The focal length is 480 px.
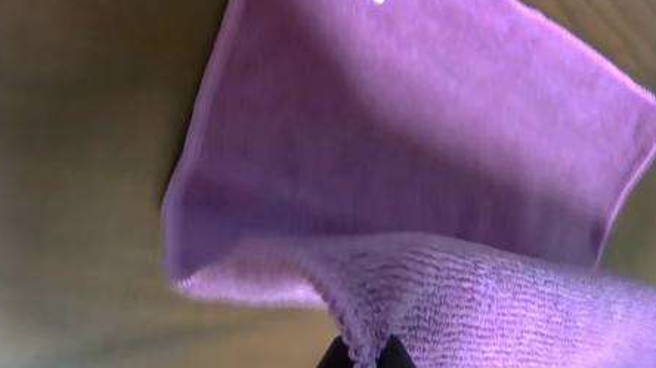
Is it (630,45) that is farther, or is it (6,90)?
(630,45)

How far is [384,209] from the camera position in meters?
0.215

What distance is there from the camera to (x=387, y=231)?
8.55 inches

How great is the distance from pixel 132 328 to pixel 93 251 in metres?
0.030

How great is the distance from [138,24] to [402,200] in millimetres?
128

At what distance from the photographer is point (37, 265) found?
0.492ft

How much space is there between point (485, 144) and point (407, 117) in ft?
0.191

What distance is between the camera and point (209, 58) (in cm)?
17.1

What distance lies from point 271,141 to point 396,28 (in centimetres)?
7.7

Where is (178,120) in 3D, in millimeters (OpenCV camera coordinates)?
(-51, -22, 167)

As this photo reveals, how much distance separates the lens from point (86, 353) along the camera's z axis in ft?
0.525

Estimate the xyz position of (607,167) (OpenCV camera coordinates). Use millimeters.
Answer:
(199, -12, 326)

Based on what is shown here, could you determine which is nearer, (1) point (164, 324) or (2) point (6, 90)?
(2) point (6, 90)

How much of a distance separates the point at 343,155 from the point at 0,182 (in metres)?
0.116

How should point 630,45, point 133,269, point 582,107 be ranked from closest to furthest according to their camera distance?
point 133,269 < point 582,107 < point 630,45

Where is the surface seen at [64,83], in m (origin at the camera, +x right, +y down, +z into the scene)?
(-0.078, -0.030, 0.148)

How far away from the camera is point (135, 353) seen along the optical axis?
0.553ft

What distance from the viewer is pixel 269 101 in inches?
7.14

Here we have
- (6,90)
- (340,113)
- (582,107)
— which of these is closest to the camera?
(6,90)

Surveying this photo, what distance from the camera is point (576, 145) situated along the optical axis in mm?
300

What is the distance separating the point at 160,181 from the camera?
167 mm

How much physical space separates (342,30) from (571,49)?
0.560 feet
